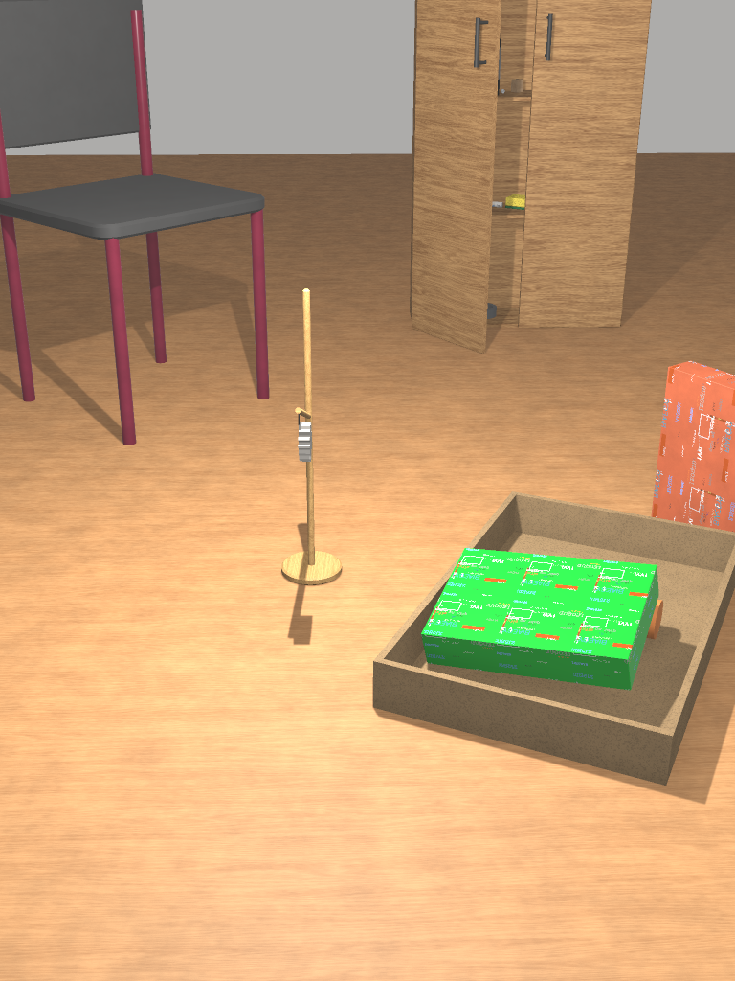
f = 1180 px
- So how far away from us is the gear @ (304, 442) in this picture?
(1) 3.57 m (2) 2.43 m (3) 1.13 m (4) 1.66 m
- 4
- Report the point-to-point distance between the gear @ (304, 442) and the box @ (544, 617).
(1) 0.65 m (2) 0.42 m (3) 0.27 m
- 2
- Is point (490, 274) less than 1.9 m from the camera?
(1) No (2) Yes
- 1
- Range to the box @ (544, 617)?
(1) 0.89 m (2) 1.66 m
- 2
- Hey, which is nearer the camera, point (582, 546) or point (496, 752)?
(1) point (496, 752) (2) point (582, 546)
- 1
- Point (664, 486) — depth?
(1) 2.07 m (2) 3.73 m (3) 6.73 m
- 1
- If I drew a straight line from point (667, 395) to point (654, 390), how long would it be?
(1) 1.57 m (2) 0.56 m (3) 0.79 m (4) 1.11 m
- 3
